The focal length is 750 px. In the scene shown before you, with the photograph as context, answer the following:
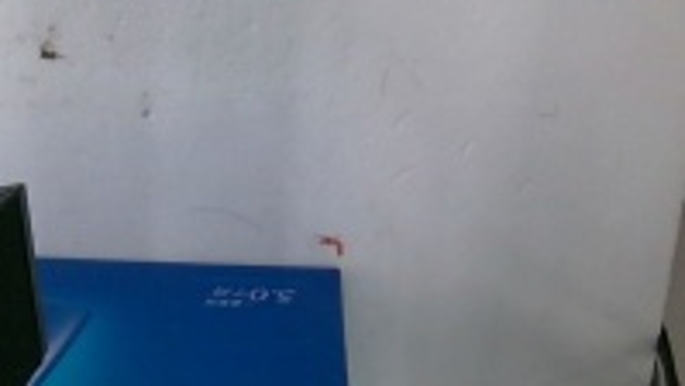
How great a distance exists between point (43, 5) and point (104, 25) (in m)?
0.024

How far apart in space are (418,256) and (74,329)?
0.460 ft

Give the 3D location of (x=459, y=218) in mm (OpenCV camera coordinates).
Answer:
(48, 11, 312)

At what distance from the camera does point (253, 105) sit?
0.294m

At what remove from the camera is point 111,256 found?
0.311m

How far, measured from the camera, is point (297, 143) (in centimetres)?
29.9

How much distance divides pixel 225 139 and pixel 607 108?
152mm

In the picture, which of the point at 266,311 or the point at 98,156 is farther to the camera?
the point at 98,156

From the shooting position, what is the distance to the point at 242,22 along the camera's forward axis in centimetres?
28.4

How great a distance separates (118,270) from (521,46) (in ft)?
0.602

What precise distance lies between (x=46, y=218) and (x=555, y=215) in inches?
8.31

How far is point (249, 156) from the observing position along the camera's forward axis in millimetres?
300

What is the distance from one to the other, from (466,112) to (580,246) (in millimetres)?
77

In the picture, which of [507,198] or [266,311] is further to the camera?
[507,198]

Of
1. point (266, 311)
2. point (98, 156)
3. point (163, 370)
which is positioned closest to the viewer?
point (163, 370)

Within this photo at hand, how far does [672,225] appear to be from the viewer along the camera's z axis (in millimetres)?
317

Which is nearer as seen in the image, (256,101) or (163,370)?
(163,370)

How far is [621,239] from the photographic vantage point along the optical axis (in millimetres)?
318

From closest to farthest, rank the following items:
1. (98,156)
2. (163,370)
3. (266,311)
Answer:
(163,370) < (266,311) < (98,156)

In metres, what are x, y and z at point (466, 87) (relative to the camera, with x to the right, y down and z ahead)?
(0.048, -0.041, 0.295)

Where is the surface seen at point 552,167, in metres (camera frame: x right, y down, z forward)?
(0.085, -0.011, 0.306)

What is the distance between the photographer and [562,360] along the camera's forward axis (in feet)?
1.096

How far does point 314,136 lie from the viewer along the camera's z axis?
299 millimetres
